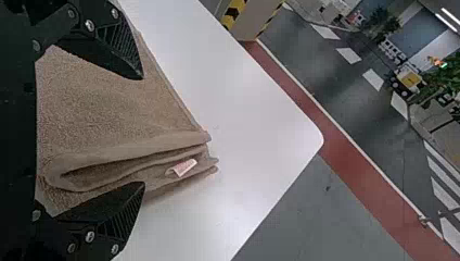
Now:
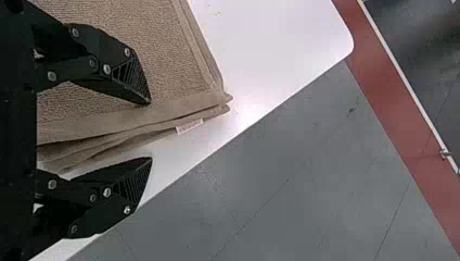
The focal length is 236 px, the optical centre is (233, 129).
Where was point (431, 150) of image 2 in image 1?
[410, 218]
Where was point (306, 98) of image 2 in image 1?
hidden
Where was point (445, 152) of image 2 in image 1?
[423, 219]
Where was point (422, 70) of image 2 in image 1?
[375, 143]
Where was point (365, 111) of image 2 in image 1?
[339, 187]
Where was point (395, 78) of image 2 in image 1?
[356, 154]
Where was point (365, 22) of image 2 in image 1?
[317, 110]
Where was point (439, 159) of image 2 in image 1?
[421, 226]
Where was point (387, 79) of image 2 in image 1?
[350, 155]
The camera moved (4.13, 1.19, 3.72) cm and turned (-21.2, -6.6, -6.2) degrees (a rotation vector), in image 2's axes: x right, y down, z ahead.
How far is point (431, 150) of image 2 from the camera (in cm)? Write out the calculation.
In image 1: (410, 218)
Lens distortion: small
Corrected for the turn = (410, 218) rotated by (21.2, 6.6, 6.2) degrees = (432, 150)
Parallax in x = 432 - 431 = 1 px, too small to triangulate
Estimated depth ~ 238.8 cm
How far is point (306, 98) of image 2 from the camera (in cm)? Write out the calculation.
In image 1: hidden, so can't triangulate
Estimated depth ~ 163.5 cm
